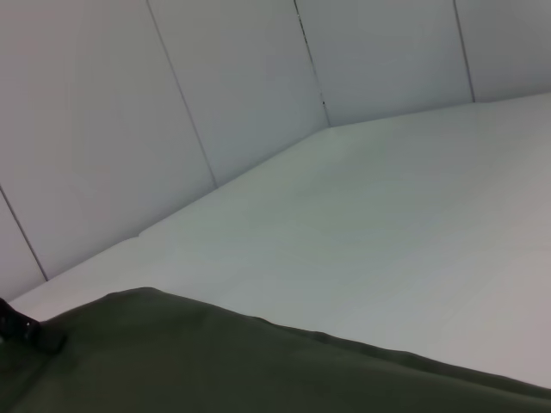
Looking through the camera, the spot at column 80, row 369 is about 20.3 in away.
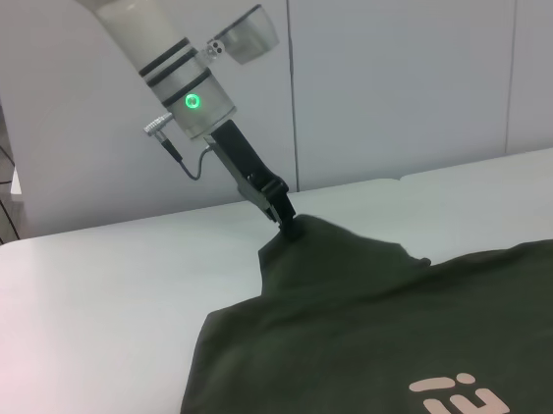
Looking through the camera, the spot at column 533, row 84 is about 40.1 in away.
